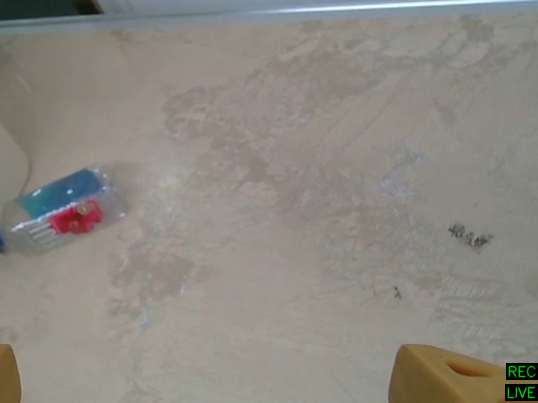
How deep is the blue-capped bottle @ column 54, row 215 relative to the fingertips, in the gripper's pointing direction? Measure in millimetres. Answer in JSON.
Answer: {"answer_mm": 361}
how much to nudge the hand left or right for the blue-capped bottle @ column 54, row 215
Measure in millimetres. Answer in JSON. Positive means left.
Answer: {"left_mm": 152}
